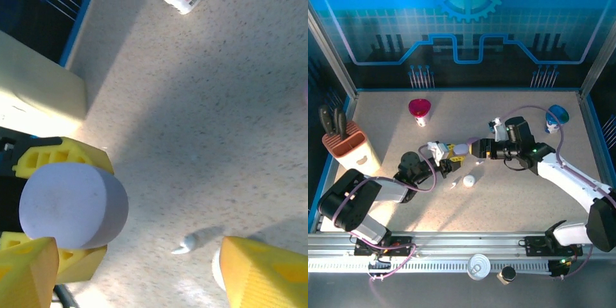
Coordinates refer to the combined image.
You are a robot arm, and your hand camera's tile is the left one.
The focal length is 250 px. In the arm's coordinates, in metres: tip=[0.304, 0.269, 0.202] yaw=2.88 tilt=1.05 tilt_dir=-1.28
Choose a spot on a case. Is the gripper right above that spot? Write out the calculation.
Case: at (72, 205)
Where the gripper would land: (284, 251)
Error right in the picture ≈ -0.032 m
Error up in the picture ≈ 0.019 m
Picture right, in the arm's axes = (cos(yaw), sin(yaw)) = (cos(2.88), sin(2.88)) = (-0.966, 0.259)
Picture up, in the arm's axes = (-sin(yaw), cos(yaw)) = (-0.259, -0.966)
Move = error right × picture right + error up × picture up = -0.032 × (-0.966, 0.259) + 0.019 × (-0.259, -0.966) = (0.026, -0.027) m
New position = tip + move = (0.304, 0.269) + (0.026, -0.027) = (0.330, 0.242) m
Distance to move = √(0.026² + (-0.027)²) = 0.037 m
Lined up (within 0.02 m)? 0.037 ≥ 0.02, so no
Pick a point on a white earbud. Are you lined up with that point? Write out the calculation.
White earbud: at (189, 243)
Where the gripper would land: (284, 251)
Error right in the picture ≈ -0.092 m
Error up in the picture ≈ 0.010 m
Picture right, in the arm's axes = (cos(yaw), sin(yaw)) = (cos(2.88), sin(2.88)) = (-0.966, 0.259)
Picture up, in the arm's axes = (-sin(yaw), cos(yaw)) = (-0.259, -0.966)
Move = error right × picture right + error up × picture up = -0.092 × (-0.966, 0.259) + 0.010 × (-0.259, -0.966) = (0.086, -0.033) m
New position = tip + move = (0.304, 0.269) + (0.086, -0.033) = (0.390, 0.236) m
Distance to move = √(0.086² + (-0.033)²) = 0.092 m
Lined up (within 0.02 m)? 0.092 ≥ 0.02, so no
